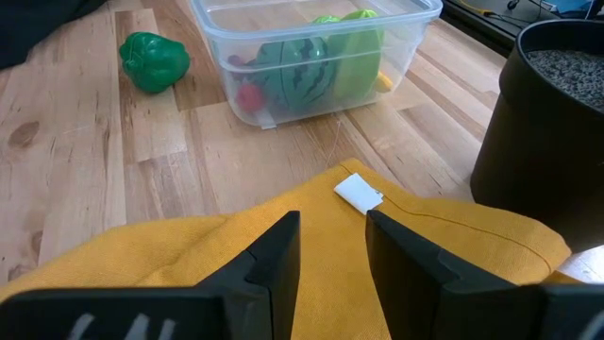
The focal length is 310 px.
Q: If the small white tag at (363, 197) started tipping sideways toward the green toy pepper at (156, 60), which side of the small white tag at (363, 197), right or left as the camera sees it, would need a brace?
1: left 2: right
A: 1
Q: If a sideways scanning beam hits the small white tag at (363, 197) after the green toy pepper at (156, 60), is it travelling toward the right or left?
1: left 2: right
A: 2
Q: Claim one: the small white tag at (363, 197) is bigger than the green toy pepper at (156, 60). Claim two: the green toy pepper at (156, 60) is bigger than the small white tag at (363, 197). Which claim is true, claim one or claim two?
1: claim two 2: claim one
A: 1
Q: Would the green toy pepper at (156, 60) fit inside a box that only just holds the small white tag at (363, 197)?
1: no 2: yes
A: 1
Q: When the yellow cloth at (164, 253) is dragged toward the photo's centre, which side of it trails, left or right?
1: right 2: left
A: 2
